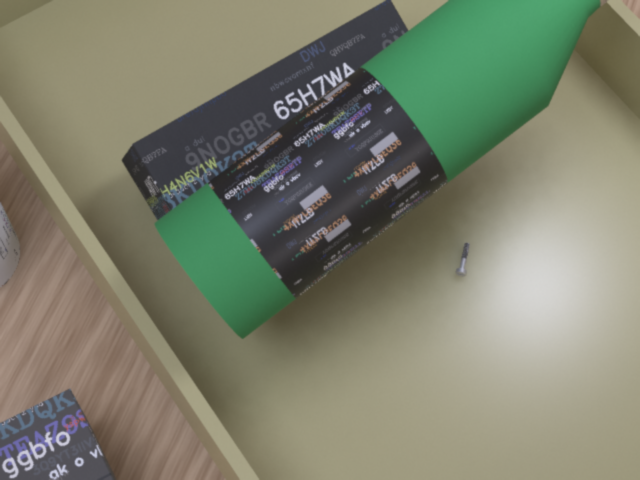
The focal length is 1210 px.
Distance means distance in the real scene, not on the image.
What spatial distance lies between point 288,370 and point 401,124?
195 mm

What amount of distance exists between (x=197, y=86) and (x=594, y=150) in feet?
0.957

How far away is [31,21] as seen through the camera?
912 millimetres

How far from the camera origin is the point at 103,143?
0.866m

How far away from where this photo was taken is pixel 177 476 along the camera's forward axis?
76.5cm

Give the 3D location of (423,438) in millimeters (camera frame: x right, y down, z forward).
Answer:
(66, 127, 774)

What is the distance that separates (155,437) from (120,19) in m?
0.327

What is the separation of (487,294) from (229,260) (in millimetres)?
212

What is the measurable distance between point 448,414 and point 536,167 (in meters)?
0.196

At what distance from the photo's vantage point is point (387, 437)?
2.540 ft

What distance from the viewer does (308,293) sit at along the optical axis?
0.817 meters

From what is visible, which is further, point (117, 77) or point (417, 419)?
point (117, 77)

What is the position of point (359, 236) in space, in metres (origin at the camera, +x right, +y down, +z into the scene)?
(0.023, -0.002, 0.708)

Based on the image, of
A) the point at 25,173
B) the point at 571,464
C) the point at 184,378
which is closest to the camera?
the point at 184,378

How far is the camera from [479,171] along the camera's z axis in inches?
33.82

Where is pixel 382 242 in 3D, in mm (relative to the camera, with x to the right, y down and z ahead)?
(43, 2, 834)

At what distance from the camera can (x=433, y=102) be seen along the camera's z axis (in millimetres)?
691

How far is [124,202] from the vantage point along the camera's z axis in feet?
2.775

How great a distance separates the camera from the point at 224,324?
2.647ft

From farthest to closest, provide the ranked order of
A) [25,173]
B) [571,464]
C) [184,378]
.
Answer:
[25,173]
[571,464]
[184,378]

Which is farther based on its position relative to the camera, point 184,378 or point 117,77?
point 117,77

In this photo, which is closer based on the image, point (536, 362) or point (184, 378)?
point (184, 378)

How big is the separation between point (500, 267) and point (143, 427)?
0.263 meters
